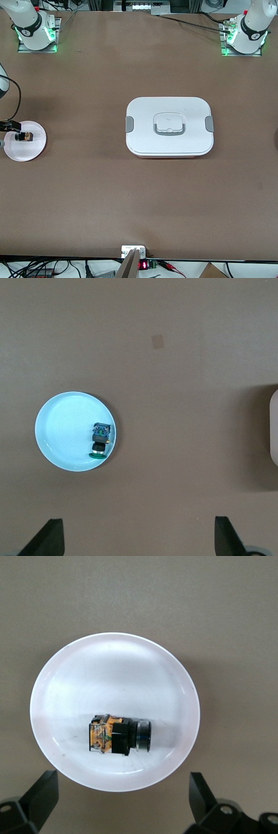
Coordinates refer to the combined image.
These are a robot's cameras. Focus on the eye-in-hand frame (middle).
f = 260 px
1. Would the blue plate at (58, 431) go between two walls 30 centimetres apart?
Yes.
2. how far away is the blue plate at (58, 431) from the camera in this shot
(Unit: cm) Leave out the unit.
59.4
